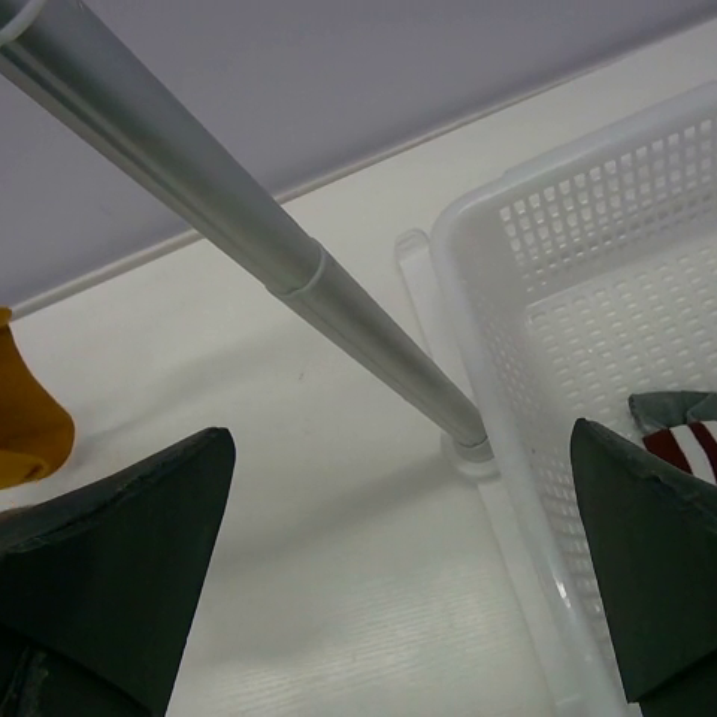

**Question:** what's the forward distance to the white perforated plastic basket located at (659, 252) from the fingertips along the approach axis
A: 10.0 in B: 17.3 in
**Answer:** A: 10.0 in

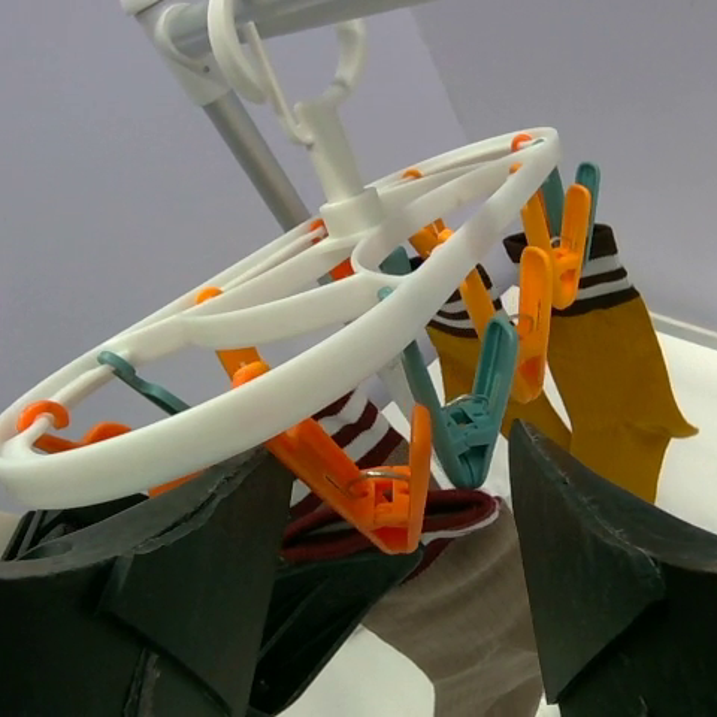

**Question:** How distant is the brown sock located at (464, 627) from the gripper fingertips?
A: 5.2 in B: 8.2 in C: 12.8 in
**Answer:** A: 5.2 in

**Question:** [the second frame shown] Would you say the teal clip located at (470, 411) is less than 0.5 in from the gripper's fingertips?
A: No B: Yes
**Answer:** A: No

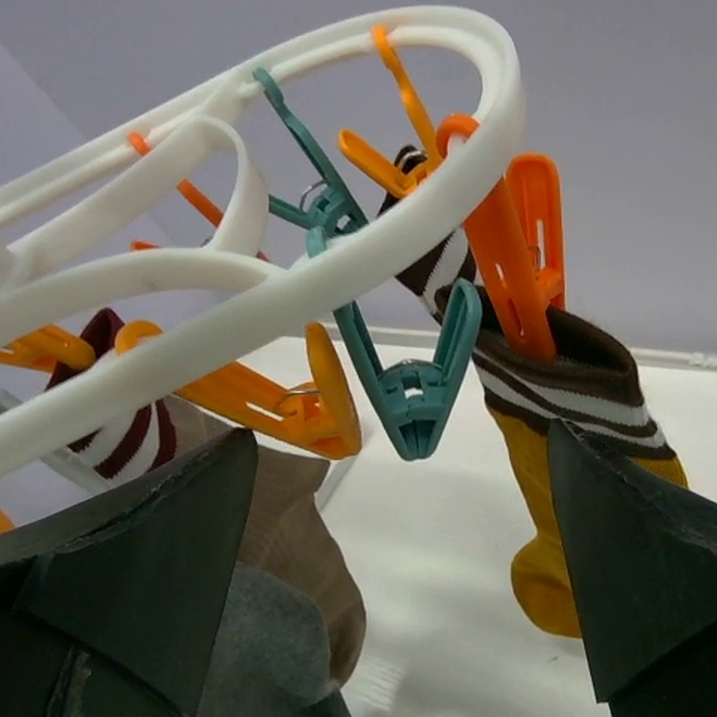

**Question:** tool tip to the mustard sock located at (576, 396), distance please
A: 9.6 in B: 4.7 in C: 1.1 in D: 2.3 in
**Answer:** D: 2.3 in

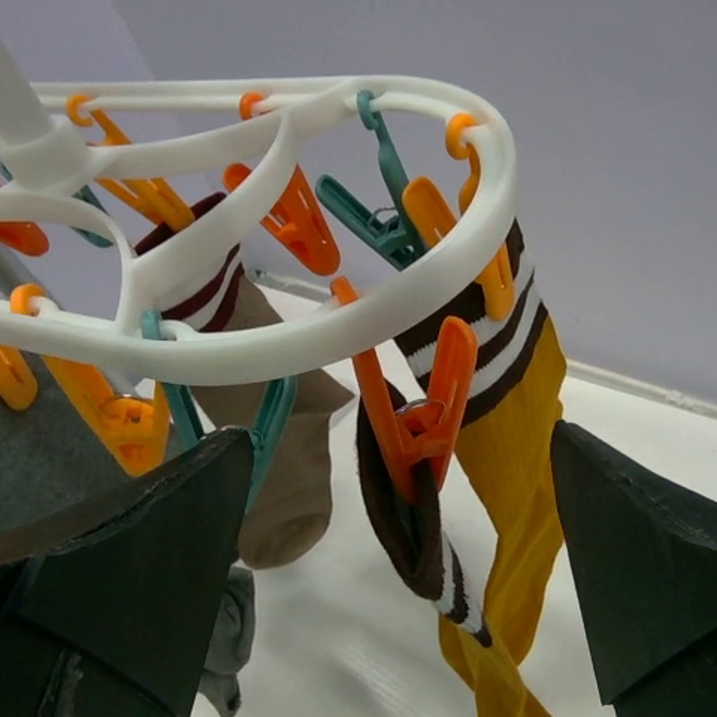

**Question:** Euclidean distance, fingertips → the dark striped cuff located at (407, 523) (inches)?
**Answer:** 1.2 in.

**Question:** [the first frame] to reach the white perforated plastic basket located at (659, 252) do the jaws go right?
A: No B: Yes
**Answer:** B: Yes

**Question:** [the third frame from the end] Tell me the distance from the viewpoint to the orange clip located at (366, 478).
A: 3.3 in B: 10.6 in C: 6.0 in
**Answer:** C: 6.0 in

